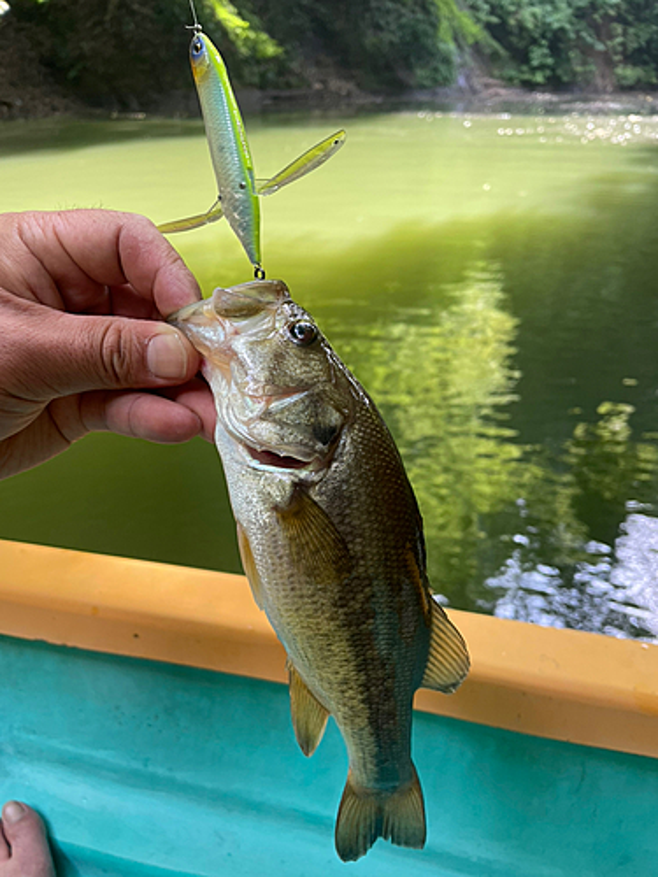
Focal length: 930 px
Question: What would you say the width of the fish at [327, 549] is?
Answer: 65 mm.

Question: Guess how far the fish at [327, 549] is from the lens.
Answer: 326 mm.

Question: longest dimension the fish at [327, 549]
Answer: 213 mm.

Question: What's the distance between the fish at [327, 549] and the blue and chartreuse lure at [236, 153]?
Answer: 136 mm.

